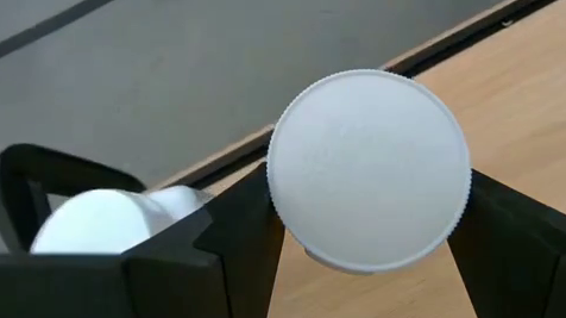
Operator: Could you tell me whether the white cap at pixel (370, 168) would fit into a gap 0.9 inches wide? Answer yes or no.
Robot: no
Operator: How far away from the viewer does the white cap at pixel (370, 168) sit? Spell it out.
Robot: three inches
